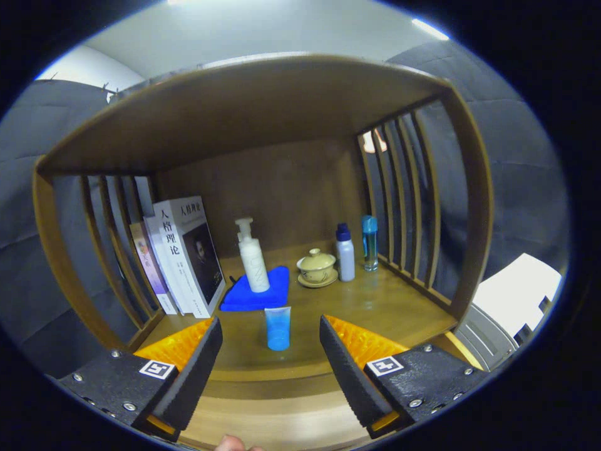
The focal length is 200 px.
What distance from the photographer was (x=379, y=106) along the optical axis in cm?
25.1

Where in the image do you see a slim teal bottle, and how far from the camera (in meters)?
(370, 243), 0.441 meters

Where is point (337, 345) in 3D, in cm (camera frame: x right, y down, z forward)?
(2.4, 7.8, 9.8)

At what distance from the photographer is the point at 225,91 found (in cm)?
15.6

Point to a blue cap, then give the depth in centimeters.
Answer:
(343,234), 40.7 centimeters

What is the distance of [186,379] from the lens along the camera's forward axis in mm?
53

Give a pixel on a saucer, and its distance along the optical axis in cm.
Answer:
(318, 283), 41.0 cm

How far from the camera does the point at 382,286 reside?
0.38 meters

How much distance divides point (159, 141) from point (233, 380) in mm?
405

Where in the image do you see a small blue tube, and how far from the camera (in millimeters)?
[278, 328], 266 millimeters

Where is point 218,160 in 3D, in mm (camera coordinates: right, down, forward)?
(-190, -184, 443)

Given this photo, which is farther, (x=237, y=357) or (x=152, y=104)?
(x=237, y=357)

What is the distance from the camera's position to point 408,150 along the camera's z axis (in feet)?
0.94

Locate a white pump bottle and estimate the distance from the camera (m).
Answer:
(252,257), 0.386 m

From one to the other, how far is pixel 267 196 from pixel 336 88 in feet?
1.10

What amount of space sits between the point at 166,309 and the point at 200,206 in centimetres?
28.0

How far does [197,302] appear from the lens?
321mm

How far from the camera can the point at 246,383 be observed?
0.18 metres

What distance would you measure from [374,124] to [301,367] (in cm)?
49.2

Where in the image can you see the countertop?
(362, 307)

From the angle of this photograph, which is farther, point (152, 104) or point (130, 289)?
point (130, 289)

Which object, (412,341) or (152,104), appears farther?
(412,341)

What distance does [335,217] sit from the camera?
0.51 metres
